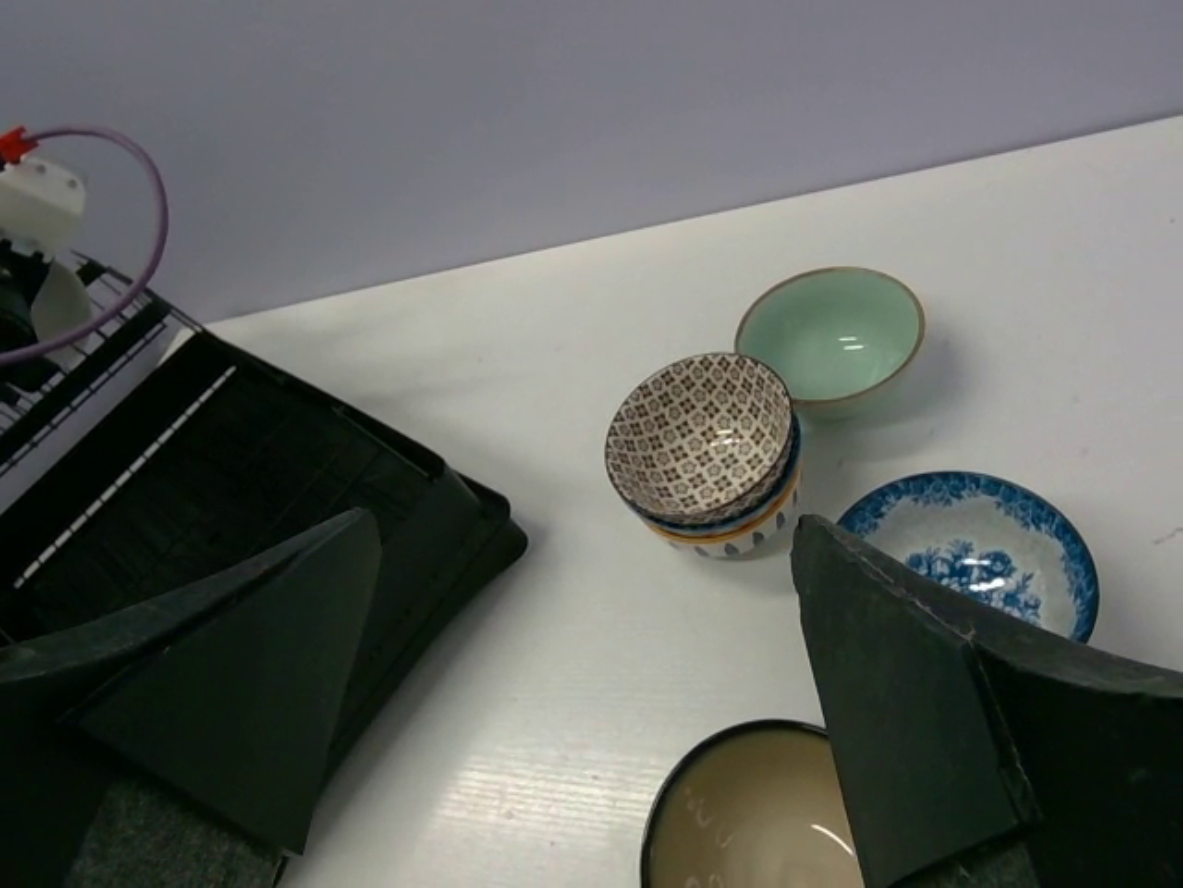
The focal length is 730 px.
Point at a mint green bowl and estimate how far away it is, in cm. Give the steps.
Location: (840, 332)
Edge pixels: (782, 281), (889, 383)
Apparent size = sqrt((889 - 782)^2 + (383 - 281)^2) = 148 px
Physical size: about 10.2 cm
Depth = focal length * physical size / apparent size = 730 * 10.2 / 148 = 50.3 cm
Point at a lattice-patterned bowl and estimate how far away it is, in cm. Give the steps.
Location: (695, 452)
Edge pixels: (607, 439), (790, 439)
Apparent size = 790 - 607 = 183 px
Physical size: about 11.0 cm
Depth = focal length * physical size / apparent size = 730 * 11.0 / 183 = 43.9 cm
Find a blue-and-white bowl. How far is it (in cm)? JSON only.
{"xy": [980, 535], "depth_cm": 37.5}
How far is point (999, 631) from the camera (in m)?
0.085
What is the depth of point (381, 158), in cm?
68.3
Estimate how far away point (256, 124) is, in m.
0.671
